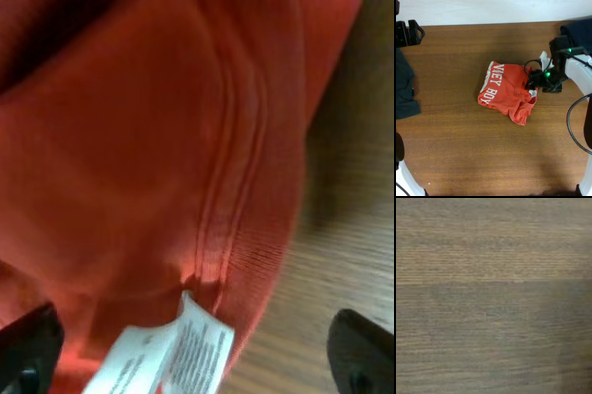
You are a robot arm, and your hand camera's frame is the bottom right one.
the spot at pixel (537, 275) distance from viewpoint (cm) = 43.8
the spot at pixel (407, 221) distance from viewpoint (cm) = 39.5
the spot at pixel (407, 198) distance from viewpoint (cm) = 40.0
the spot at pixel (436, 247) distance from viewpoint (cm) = 40.0
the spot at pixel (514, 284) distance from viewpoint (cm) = 42.4
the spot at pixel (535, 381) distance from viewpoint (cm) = 40.9
